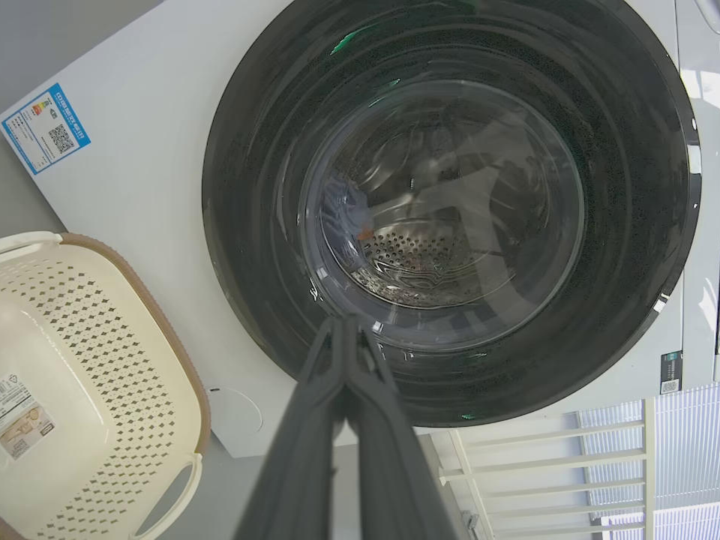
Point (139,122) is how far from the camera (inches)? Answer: Point (139,122) sits about 14.2 inches away.
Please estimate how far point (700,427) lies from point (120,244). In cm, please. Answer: About 177.2 centimeters.
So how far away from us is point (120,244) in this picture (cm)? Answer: Around 43.0 centimeters.
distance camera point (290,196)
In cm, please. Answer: The camera is 36.7 centimeters from point (290,196).
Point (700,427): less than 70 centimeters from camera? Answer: No.
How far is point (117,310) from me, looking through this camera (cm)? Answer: Maybe 40.1 centimeters.
